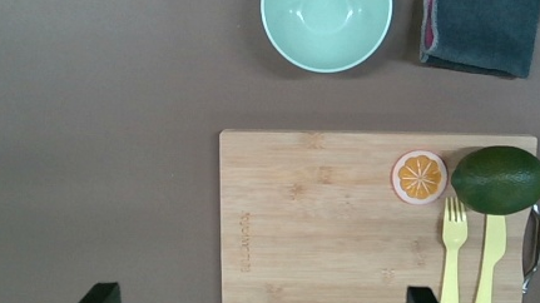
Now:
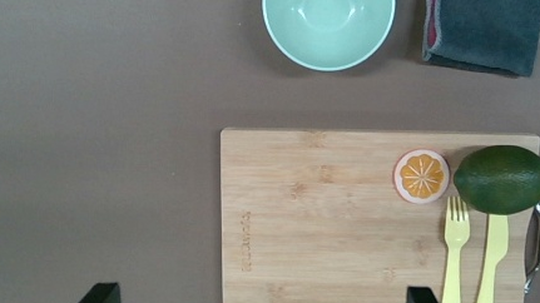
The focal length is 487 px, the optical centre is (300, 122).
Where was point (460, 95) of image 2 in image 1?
[457, 97]
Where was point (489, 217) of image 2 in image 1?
[486, 217]
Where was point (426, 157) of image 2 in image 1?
[424, 158]
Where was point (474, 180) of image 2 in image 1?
[471, 181]
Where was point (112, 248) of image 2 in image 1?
[111, 249]
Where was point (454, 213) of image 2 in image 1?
[451, 214]
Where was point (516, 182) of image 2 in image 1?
[513, 182]
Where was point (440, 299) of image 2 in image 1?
[439, 300]
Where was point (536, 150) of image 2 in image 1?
[533, 151]
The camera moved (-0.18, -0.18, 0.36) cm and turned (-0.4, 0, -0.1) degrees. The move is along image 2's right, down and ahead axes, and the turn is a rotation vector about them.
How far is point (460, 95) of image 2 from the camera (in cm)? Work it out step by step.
Match in image 1: (457, 97)
Lens distortion: small
Without the rotation = (457, 97) rotated by (0.4, 0, 0.1) degrees = (457, 94)
Disparity in x = 457 − 460 = -3 px, too small to triangulate
Depth ≈ 50.2 cm
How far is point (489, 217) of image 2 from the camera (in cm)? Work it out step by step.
Match in image 1: (486, 217)
Lens distortion: small
Without the rotation = (486, 217) rotated by (0.4, 0, 0.1) degrees = (486, 214)
Disparity in x = 486 − 489 = -3 px, too small to triangulate
Depth ≈ 50.7 cm
